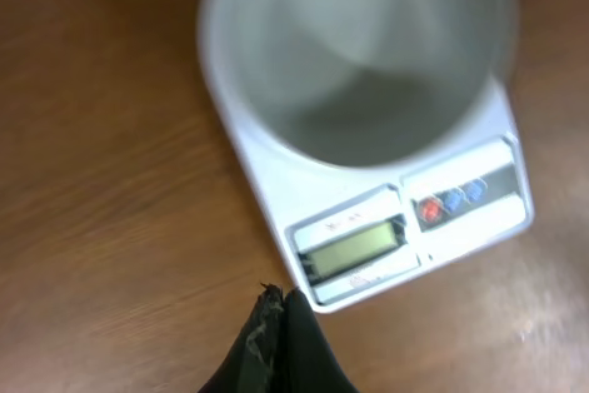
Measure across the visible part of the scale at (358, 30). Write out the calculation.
Physical size: about 16.3 cm
Opposite edges: (228, 132), (508, 107)
Apparent size = sqrt((508 - 228)^2 + (132 - 107)^2) = 281 px
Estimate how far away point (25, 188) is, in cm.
24.0
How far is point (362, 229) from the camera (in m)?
0.24
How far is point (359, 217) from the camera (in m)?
0.24
